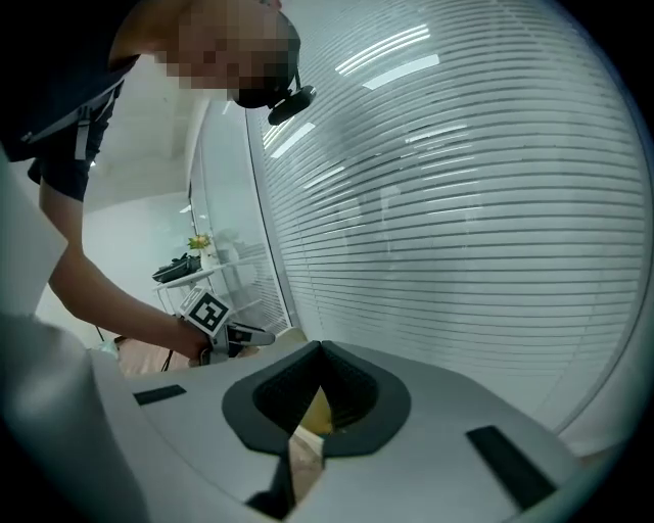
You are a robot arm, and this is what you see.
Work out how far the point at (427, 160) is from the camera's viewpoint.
That's 8.2 inches.

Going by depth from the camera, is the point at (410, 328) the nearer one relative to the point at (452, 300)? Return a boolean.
false

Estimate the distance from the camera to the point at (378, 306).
About 14.0 inches.

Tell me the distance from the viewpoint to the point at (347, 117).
Looks like 10.3 inches.

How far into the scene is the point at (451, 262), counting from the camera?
Close to 9.1 inches.

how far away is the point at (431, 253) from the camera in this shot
Roughly 9.9 inches from the viewpoint.

